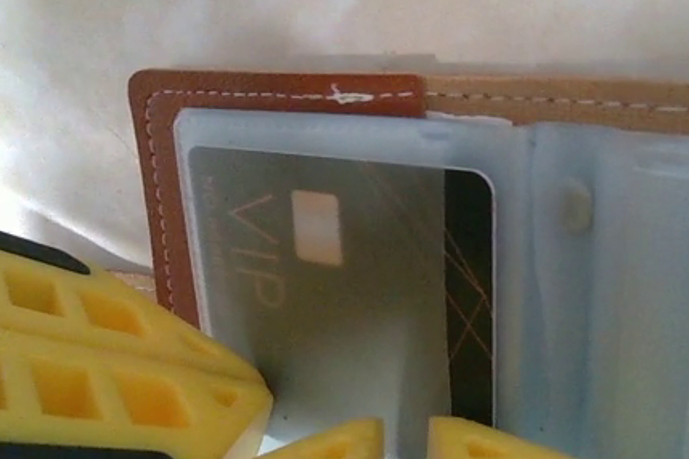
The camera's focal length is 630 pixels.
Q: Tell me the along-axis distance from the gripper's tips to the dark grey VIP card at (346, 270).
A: The dark grey VIP card at (346, 270): 1.1cm.
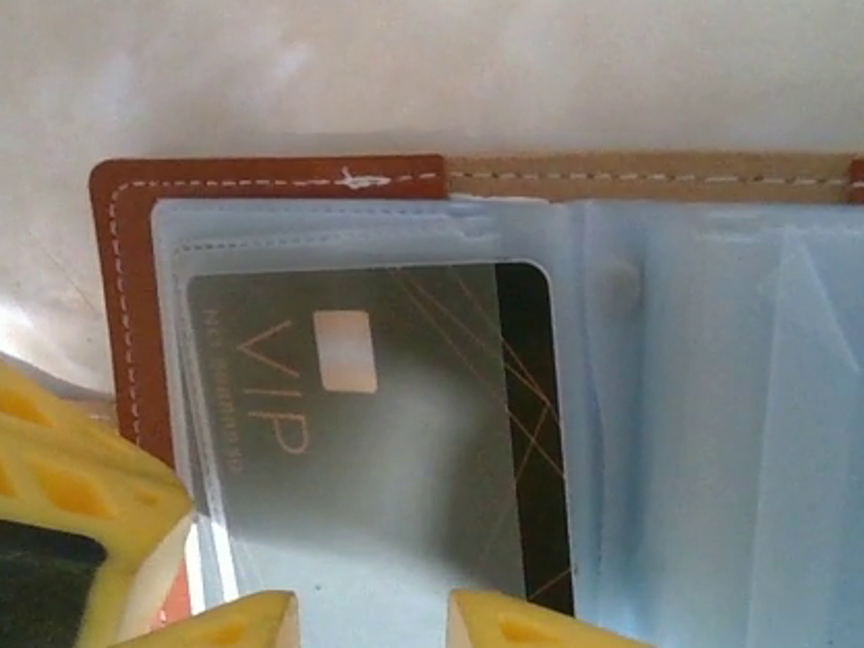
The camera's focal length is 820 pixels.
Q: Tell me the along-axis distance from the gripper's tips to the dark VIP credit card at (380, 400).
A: The dark VIP credit card at (380, 400): 2.3cm.
